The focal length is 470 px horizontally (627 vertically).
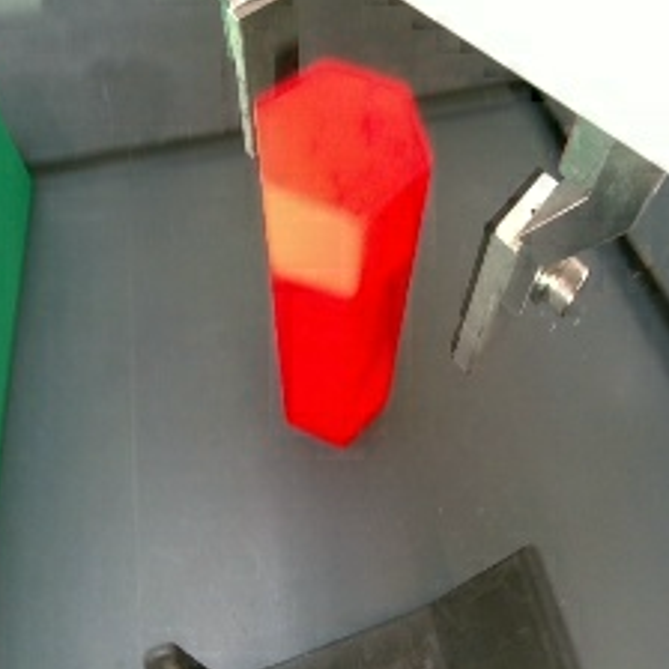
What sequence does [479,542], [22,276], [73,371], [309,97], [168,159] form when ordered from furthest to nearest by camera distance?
[168,159] > [22,276] > [73,371] > [479,542] > [309,97]

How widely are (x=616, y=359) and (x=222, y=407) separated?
18.2 centimetres

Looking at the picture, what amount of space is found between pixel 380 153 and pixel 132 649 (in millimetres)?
149

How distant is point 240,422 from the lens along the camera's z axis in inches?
7.86

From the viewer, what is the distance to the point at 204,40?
0.254m

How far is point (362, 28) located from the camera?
269mm

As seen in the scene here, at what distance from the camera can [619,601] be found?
0.174 m

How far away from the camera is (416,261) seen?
0.788ft

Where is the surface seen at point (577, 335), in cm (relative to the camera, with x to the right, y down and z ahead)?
(11.7, 0.0, 22.4)

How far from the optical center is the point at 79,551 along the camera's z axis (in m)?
0.175

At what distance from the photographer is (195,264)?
235mm

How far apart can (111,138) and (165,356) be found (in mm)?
109

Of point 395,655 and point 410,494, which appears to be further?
point 410,494

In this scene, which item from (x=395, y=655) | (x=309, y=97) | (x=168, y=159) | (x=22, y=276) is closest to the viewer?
(x=309, y=97)

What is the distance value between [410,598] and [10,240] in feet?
0.714

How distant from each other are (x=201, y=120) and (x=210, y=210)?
4.3cm

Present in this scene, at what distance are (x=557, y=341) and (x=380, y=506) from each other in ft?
0.348

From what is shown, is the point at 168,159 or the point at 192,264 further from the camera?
the point at 168,159

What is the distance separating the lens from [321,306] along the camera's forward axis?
0.454 ft

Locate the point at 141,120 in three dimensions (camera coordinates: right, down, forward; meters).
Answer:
(-0.107, -0.089, 0.256)

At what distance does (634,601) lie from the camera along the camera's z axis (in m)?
0.174

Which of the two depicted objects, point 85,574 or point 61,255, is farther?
point 61,255

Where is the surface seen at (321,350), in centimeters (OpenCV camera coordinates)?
(-0.4, 0.4, 15.4)
